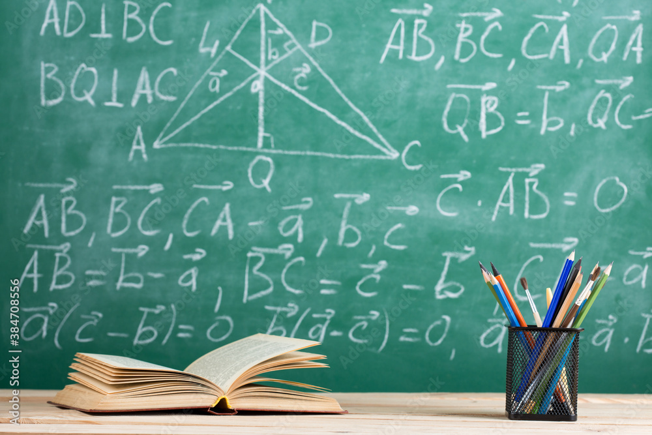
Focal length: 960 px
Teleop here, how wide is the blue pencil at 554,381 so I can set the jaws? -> 0.7 centimeters or so.
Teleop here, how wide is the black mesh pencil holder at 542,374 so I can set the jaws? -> 7.5 centimeters or so.
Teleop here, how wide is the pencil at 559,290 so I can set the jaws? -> 0.8 centimeters or so.
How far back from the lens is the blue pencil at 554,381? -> Its depth is about 101.7 centimeters.
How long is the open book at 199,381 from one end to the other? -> 29.9 centimeters end to end.
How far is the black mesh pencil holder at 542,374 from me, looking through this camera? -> It's 101.9 centimeters away.
